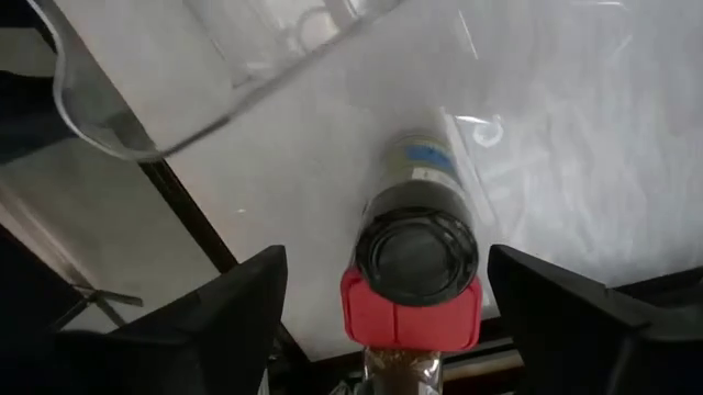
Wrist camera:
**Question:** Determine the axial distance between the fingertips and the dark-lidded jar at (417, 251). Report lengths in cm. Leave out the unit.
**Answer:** 1.7

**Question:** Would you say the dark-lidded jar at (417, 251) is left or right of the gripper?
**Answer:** right

